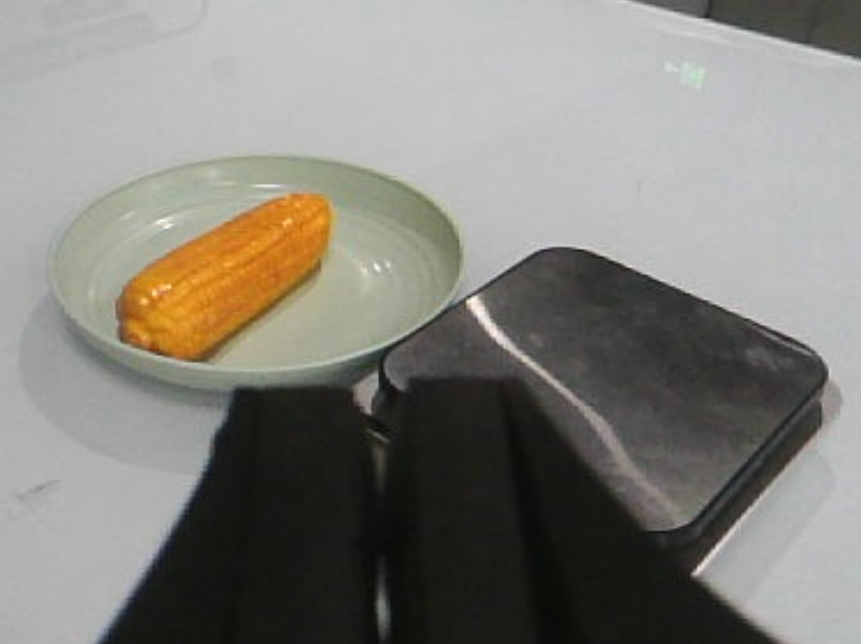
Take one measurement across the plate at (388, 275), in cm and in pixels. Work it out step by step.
Actual span ≈ 19.1 cm
Opposite edges: (49, 273), (460, 273)
Apparent span = 460 - 49 = 411 px
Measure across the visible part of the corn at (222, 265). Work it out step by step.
Actual span ≈ 4.4 cm
Opposite edges: (202, 235), (256, 316)
Apparent span = √((256 - 202)² + (316 - 235)²) = 97 px
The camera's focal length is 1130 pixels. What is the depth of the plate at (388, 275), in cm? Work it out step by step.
Distance = focal length × actual span / apparent span = 1130 × 19.1 / 411 = 52.5 cm
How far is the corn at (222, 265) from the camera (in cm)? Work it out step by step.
Distance = focal length × actual span / apparent span = 1130 × 4.4 / 97 = 51.3 cm
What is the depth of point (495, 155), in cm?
70.3
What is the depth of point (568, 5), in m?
0.970
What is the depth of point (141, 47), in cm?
85.5
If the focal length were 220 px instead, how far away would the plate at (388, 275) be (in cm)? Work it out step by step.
Distance = focal length × actual span / apparent span = 220 × 19.1 / 411 = 10.2 cm
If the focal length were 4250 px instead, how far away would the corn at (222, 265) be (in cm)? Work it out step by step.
Distance = focal length × actual span / apparent span = 4250 × 4.4 / 97 = 192.8 cm
